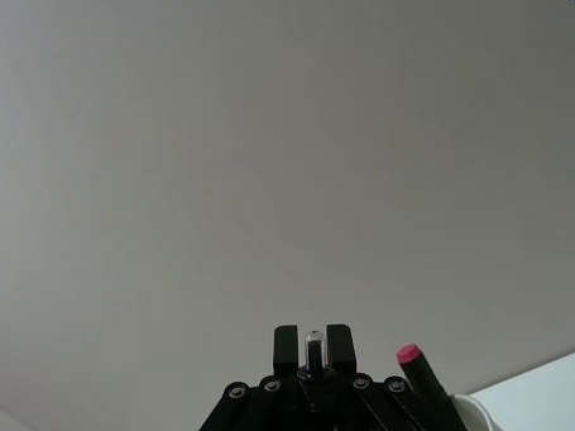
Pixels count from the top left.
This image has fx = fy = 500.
> How far does the spot at pixel column 447, row 9 lie from the point of view of this shot? (in cm)
25.5
> How far does the spot at pixel column 479, row 67 lie from the point of view of this shot? (in cm)
26.9
> How far does the spot at pixel column 440, row 300 lie from the point of view of this shot? (in cm)
38.8
> How far does the spot at pixel column 193, row 30 lie from the point of view of this shot? (in cm)
30.7
> How far does the spot at pixel column 65, row 199 lie from the point of view of this shot? (in cm)
45.0
